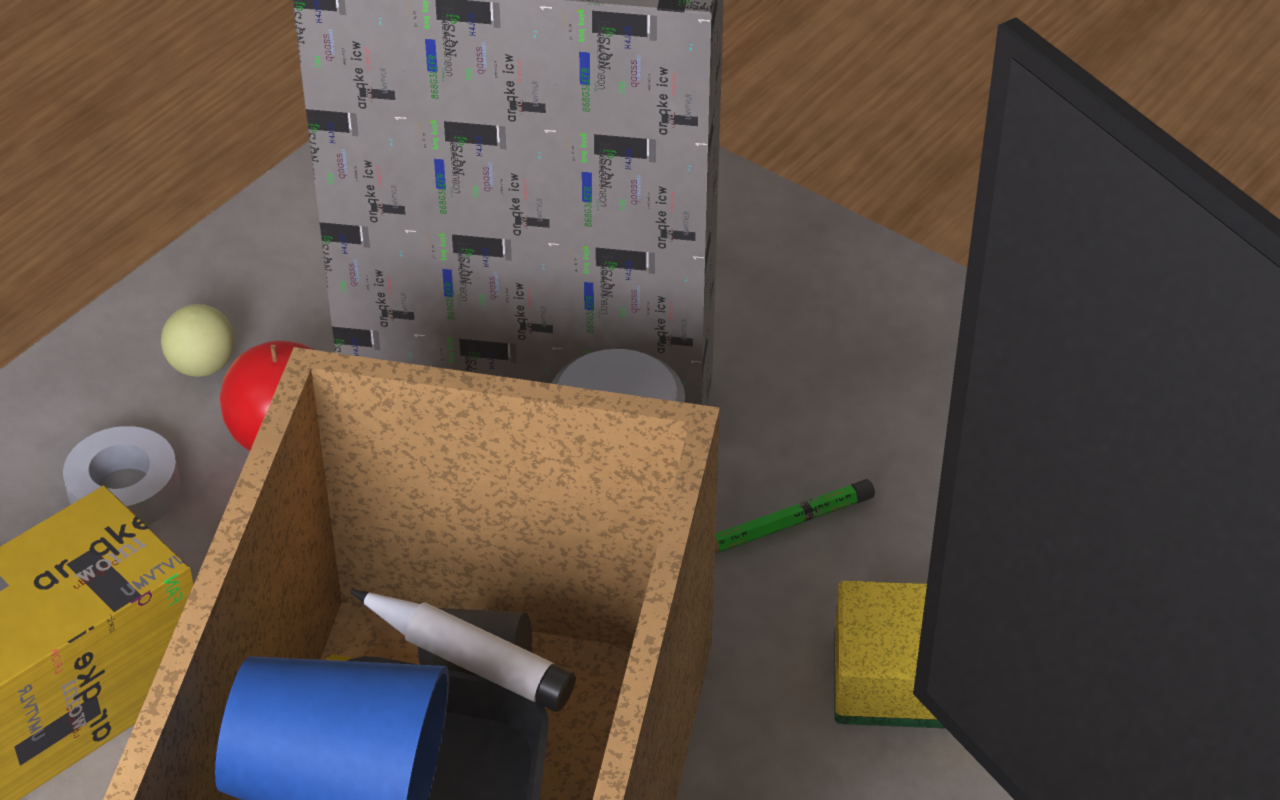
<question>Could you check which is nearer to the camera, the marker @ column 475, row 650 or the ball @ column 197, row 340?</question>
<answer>the marker</answer>
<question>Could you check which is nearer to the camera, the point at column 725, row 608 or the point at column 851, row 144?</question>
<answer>the point at column 725, row 608</answer>
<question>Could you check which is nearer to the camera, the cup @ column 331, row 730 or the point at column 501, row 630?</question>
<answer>the cup @ column 331, row 730</answer>
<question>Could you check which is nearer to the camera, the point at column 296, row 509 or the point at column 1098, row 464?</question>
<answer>the point at column 1098, row 464</answer>
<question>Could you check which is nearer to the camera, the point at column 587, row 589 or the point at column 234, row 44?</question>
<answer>the point at column 587, row 589</answer>
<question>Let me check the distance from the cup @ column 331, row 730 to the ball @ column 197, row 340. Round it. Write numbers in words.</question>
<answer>forty-three centimetres</answer>
